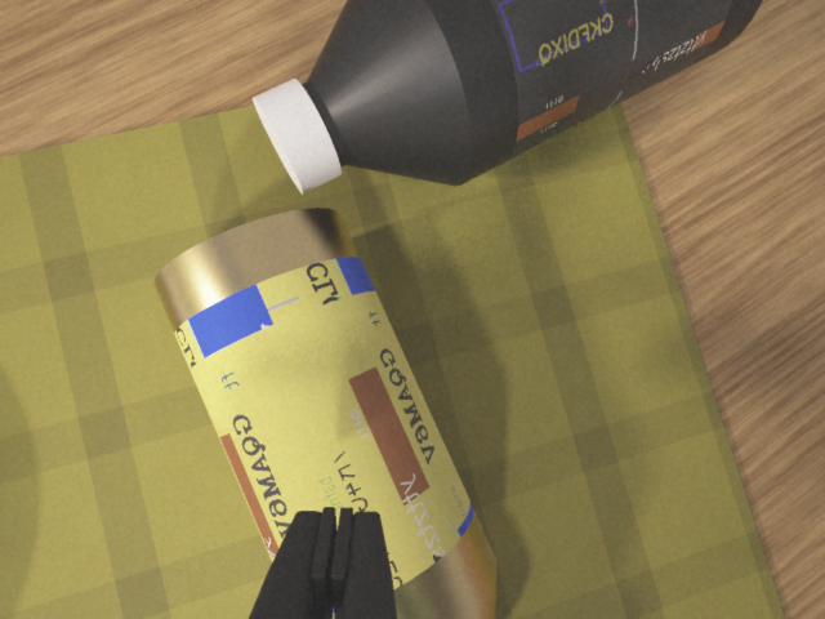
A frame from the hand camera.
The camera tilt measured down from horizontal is 81°.
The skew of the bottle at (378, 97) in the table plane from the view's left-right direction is 29°.
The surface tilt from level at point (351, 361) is 27°.
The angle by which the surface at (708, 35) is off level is 69°.
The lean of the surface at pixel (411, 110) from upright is 40°.
